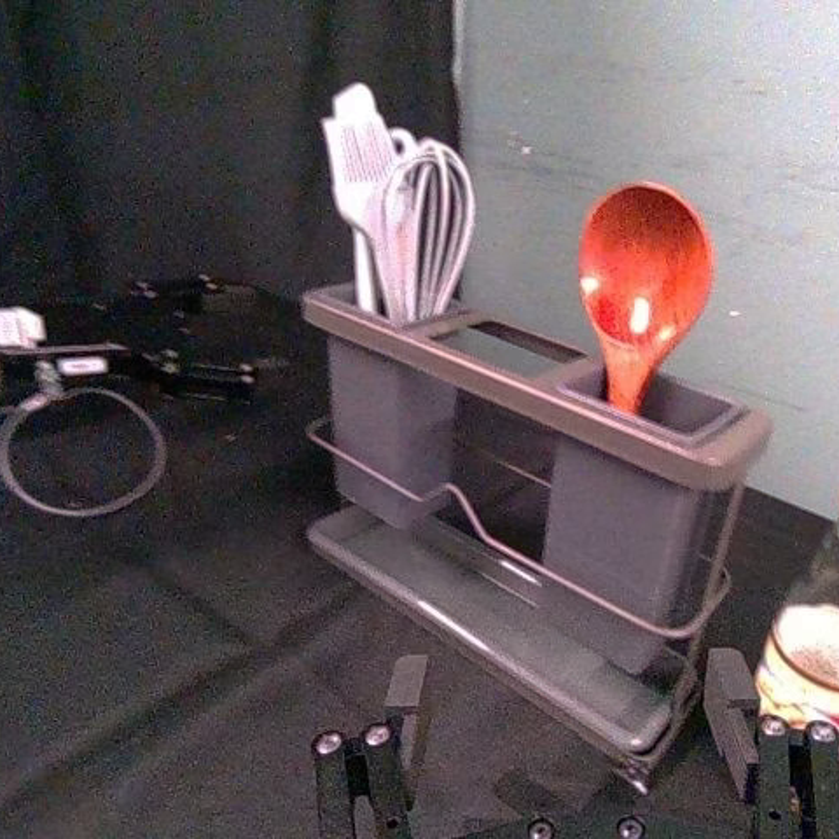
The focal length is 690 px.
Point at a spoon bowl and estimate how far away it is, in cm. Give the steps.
Position in the image: (645, 261)
Edges: (645, 184), (645, 388)
Apparent size = 388 - 184 = 204 px
Real size ≈ 8.3 cm
Depth = focal length * real size / apparent size = 690 * 8.3 / 204 = 28.1 cm
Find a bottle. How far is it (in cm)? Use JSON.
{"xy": [834, 651], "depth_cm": 24.8}
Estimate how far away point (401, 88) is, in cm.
90.6
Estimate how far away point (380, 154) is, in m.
0.333
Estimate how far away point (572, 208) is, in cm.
89.9
